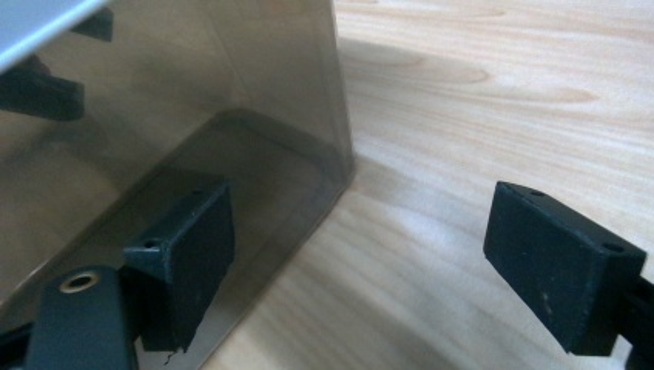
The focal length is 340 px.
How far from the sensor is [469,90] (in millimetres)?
185

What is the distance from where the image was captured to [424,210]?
0.150 metres

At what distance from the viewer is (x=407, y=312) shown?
0.416 feet

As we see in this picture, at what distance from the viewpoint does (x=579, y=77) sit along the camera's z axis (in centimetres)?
17.0

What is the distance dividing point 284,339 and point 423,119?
129 mm

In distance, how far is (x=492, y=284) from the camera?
12.4 centimetres

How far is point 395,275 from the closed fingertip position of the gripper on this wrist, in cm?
4.2

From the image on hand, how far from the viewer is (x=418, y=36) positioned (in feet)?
0.742

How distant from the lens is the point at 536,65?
0.183 meters

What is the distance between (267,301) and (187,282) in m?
0.080

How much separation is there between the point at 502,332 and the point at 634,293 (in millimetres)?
60

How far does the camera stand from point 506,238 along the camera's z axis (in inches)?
3.54

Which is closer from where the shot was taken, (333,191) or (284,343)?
(284,343)

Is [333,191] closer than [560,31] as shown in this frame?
Yes

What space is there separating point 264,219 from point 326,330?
0.164 ft

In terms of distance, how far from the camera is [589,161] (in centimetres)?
14.3

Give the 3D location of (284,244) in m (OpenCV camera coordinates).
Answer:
(-0.018, 0.026, 0.150)

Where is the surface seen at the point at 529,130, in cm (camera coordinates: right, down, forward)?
(9.8, -2.7, 16.0)

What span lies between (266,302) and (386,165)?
0.285ft

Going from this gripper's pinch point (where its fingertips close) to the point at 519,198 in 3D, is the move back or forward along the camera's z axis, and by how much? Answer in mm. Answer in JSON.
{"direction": "back", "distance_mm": 27}

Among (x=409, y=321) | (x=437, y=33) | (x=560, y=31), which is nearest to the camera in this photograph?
(x=409, y=321)

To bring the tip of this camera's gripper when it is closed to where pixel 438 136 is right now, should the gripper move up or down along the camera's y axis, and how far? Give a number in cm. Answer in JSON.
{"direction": "up", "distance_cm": 3.4}

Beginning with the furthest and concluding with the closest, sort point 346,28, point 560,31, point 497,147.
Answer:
1. point 346,28
2. point 560,31
3. point 497,147

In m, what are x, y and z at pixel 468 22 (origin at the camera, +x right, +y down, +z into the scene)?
(0.095, -0.109, 0.222)

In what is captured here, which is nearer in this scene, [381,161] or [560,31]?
[381,161]

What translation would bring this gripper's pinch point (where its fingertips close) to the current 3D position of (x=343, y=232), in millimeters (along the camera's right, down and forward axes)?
(-1, 13, 42)
